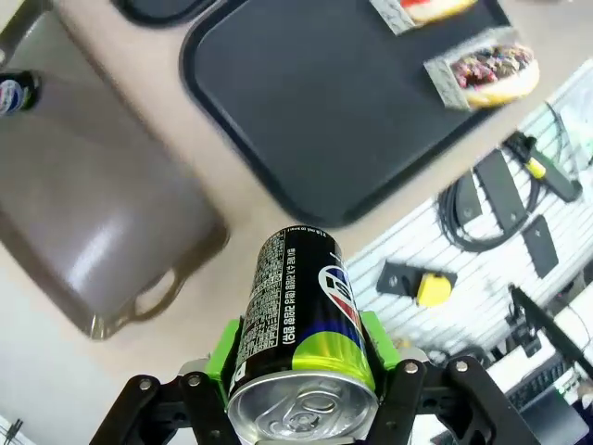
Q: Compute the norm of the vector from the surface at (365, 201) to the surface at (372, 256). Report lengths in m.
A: 0.221
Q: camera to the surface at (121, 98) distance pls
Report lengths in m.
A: 0.304
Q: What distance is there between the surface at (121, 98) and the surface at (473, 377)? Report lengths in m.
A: 0.371
